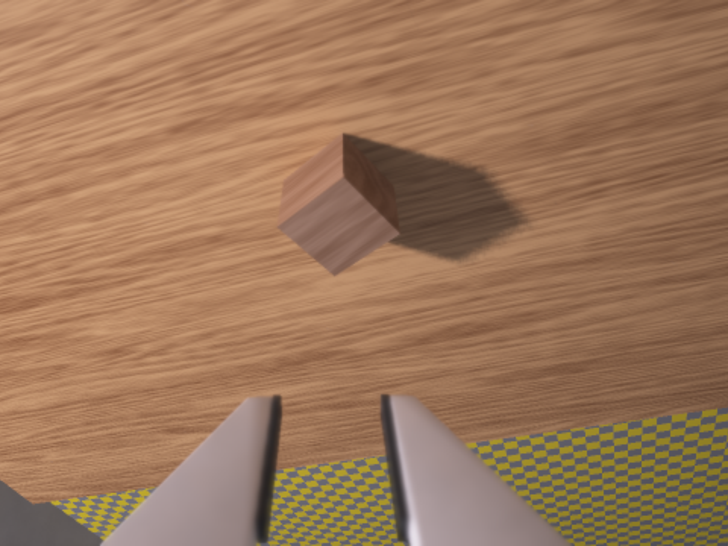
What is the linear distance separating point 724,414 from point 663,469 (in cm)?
6.6

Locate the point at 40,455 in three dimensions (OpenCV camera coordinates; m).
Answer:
(-0.226, 0.127, 0.372)

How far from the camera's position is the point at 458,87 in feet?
0.689

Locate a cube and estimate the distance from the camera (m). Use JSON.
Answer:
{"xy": [338, 207], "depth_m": 0.203}

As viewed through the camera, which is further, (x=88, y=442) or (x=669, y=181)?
(x=88, y=442)

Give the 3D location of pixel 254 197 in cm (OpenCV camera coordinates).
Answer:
(-4.8, -3.3, 23.9)

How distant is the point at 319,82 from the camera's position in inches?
8.12

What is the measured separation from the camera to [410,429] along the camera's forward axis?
8.9 cm

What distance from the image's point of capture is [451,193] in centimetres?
24.1

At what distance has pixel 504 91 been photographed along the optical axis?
212 millimetres

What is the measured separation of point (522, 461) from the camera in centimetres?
39.0

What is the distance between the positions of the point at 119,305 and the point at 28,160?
8.7cm

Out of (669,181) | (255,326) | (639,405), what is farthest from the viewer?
(639,405)

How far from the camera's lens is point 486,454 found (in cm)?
38.2

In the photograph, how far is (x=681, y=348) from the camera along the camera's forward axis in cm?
31.2

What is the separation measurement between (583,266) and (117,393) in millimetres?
270

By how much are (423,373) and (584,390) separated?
96 millimetres
